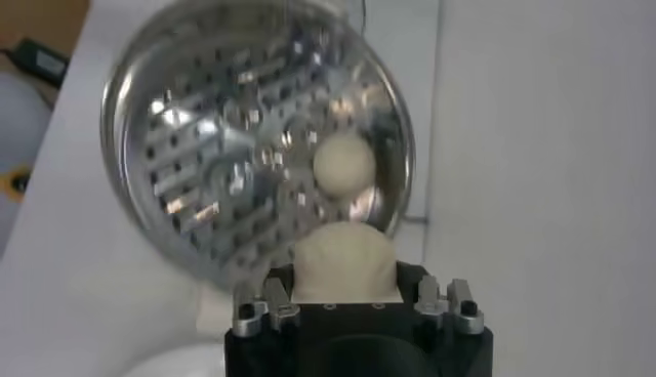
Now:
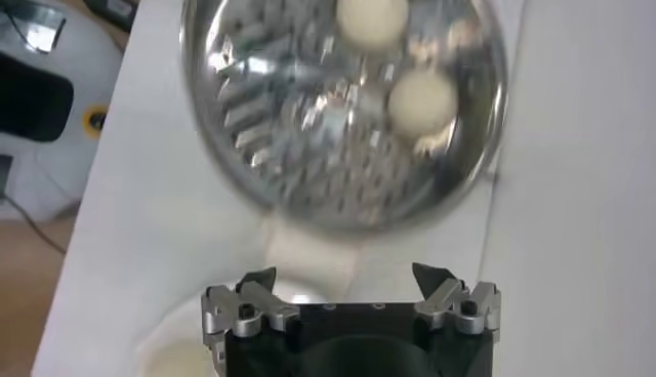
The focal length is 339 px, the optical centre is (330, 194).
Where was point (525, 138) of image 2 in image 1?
[447, 184]
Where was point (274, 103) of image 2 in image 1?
[202, 171]
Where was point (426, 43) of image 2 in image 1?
[346, 106]
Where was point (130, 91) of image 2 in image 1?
[55, 159]
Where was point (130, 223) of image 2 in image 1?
[51, 298]
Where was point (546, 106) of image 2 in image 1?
[461, 154]
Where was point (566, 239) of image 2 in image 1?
[488, 275]
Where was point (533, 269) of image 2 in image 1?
hidden
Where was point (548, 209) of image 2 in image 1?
[471, 248]
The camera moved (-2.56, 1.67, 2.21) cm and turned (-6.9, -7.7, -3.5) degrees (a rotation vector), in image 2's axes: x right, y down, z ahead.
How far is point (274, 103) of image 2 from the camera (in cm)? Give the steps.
In image 1: (202, 171)
Lens distortion: small
Without the rotation = (202, 171) rotated by (6.9, 7.7, 3.5) degrees = (253, 125)
Disparity in y = 125 − 103 = 22 px
Pixels from centre = 125 − 194 = -69 px
Depth = (focal length × move down − pixels from centre × move ahead) ÷ disparity = (339 × 1.67 − (-69) × 2.21) ÷ 22 = (566.13 − (-152.49)) ÷ 22 = 718.62 ÷ 22 = 32.7 cm
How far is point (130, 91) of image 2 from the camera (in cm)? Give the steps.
In image 1: (55, 159)
Lens distortion: small
Without the rotation = (55, 159) rotated by (6.9, 7.7, 3.5) degrees = (122, 108)
Disparity in y = 108 − 91 = 17 px
Pixels from centre = 108 − 194 = -86 px
Depth = (focal length × move down − pixels from centre × move ahead) ÷ disparity = (339 × 1.67 − (-86) × 2.21) ÷ 17 = (566.13 − (-190.06)) ÷ 17 = 756.19 ÷ 17 = 44.5 cm
